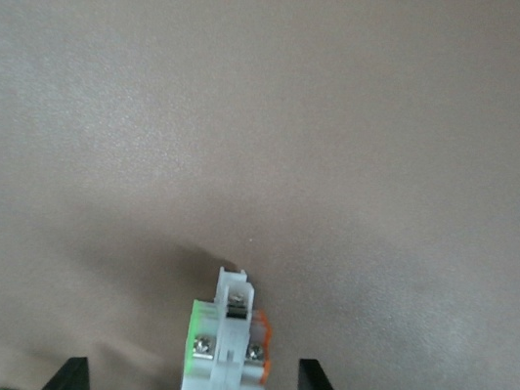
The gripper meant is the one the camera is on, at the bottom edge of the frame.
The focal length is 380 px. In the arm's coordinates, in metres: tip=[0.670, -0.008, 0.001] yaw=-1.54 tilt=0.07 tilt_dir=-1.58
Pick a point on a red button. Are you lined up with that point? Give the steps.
Red button: at (224, 356)
Going straight down, the gripper lands at: (193, 381)
Offset right in the image ≈ 0.012 m
Offset up in the image ≈ 0.022 m
Image right, in the arm's axes = (cos(yaw), sin(yaw)) = (cos(-1.54), sin(-1.54)) = (0.031, -1.000)
Image up, in the arm's axes = (-sin(yaw), cos(yaw)) = (1.000, 0.031)
Move = offset right × image right + offset up × image up = 0.012 × (0.031, -1.000) + 0.022 × (1.000, 0.031) = (0.022, -0.011) m
Goal = tip + move = (0.670, -0.008) + (0.022, -0.011) = (0.692, -0.019) m
Length of the move = √(0.022² + (-0.011)²) = 0.025 m
Lined up (within 0.02 m)? 0.025 ≥ 0.02, so no
